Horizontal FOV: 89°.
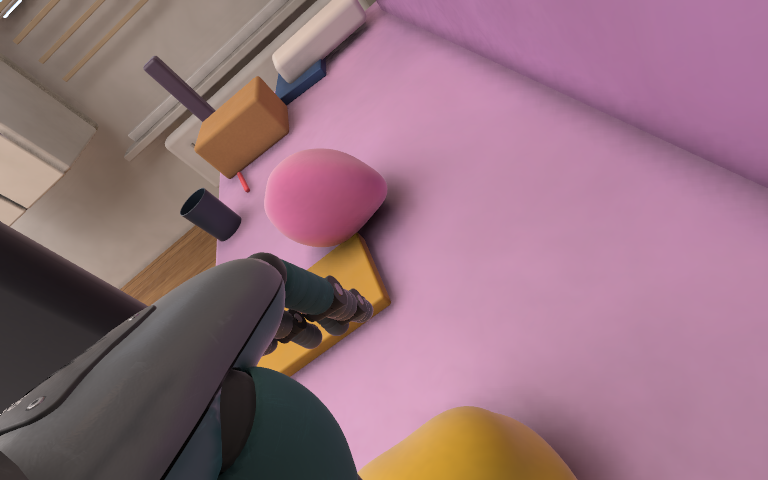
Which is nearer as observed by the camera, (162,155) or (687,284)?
(687,284)

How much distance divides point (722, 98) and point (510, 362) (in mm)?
275

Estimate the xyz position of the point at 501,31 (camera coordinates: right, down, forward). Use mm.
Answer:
(170, -301, 568)

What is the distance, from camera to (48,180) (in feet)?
6.69

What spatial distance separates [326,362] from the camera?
49.5 centimetres

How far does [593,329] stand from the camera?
1.123 ft

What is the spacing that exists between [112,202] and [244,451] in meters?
3.56

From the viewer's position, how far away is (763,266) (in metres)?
0.30

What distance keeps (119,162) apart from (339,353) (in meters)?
3.07

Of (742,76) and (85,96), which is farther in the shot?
(85,96)

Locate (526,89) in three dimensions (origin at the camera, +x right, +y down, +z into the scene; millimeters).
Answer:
(210, -222, 580)

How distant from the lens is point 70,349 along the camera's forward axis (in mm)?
605

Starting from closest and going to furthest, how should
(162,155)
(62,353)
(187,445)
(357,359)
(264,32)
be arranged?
(187,445), (357,359), (62,353), (264,32), (162,155)

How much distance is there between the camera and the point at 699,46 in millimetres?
294

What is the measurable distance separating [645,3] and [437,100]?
411 mm

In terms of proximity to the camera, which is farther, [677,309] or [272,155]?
[272,155]

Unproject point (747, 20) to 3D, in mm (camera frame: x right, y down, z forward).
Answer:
(232, -140, 251)

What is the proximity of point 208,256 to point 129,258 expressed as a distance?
101.3 cm

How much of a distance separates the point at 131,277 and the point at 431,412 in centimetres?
375.7

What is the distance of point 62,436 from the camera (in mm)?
64

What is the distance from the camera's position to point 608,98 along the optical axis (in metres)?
0.45

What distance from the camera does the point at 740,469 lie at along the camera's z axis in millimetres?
248

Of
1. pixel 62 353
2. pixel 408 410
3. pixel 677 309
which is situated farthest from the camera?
pixel 62 353
